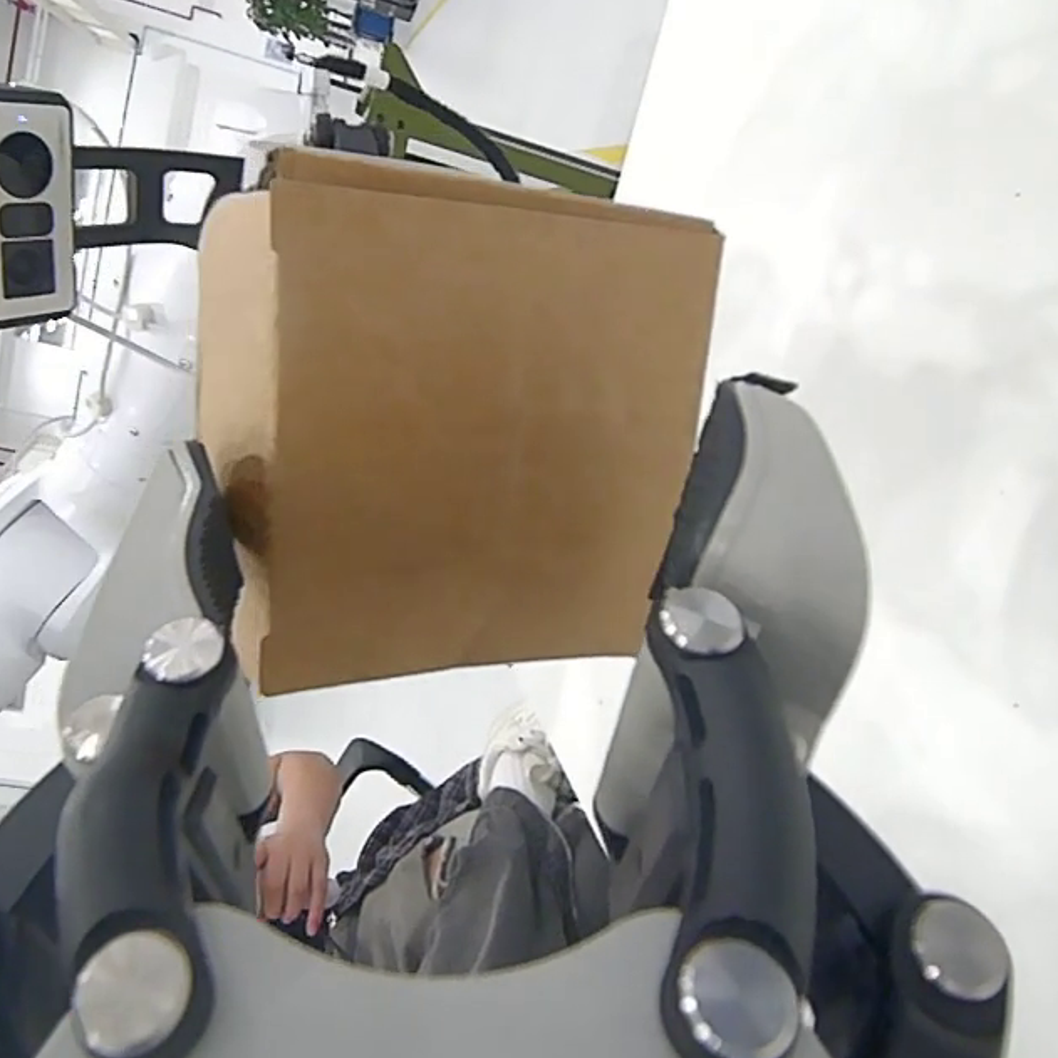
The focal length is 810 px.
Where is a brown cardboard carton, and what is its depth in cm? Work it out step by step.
Pixel: (450, 381)
Edge pixels: (404, 673), (470, 176)
Size in the image = sqrt((470 - 404)**2 + (673 - 176)**2) = 501 px
Physical size ~ 8.3 cm
Distance = focal length * physical size / size in the image = 810 * 8.3 / 501 = 13.4 cm
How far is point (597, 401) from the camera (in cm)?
13.7
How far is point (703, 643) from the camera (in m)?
0.085
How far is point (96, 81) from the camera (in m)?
5.712
